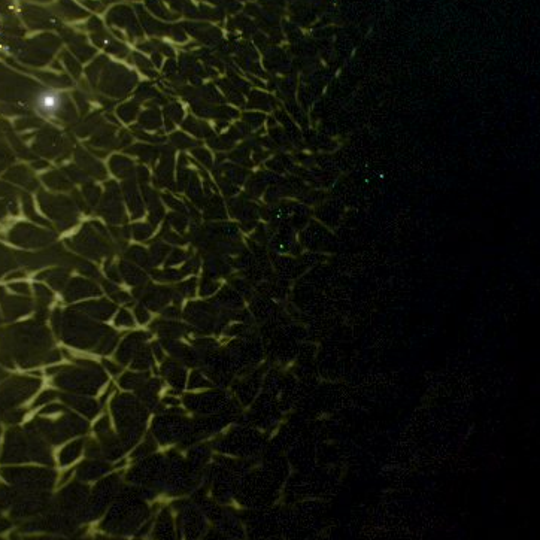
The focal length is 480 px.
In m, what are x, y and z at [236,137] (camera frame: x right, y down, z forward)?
(-0.74, -2.60, 10.19)

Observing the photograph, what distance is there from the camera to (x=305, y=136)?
1116 cm

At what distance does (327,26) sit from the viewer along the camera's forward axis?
1220 centimetres

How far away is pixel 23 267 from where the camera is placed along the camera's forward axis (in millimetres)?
7043

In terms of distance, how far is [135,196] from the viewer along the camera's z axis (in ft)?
27.3

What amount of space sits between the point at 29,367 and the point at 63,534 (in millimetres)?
2327

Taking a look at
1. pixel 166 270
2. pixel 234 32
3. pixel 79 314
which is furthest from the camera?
pixel 234 32

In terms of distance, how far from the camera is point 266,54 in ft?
37.5

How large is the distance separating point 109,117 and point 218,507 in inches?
268

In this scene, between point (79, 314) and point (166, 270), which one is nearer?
point (79, 314)

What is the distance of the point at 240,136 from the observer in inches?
404

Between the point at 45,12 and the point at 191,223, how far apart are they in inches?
163

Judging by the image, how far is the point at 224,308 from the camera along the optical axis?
830 centimetres

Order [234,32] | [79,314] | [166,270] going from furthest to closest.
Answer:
[234,32] → [166,270] → [79,314]

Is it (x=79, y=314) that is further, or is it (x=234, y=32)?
(x=234, y=32)

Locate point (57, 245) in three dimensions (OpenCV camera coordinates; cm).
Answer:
(-337, -35, 744)

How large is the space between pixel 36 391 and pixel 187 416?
7.22 ft

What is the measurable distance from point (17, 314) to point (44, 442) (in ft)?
6.28

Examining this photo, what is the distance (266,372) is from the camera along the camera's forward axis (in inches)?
311

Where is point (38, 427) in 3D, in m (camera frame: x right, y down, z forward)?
(-3.20, 2.17, 6.13)

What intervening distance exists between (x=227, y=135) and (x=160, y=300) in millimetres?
4000

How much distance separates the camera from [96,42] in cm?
893
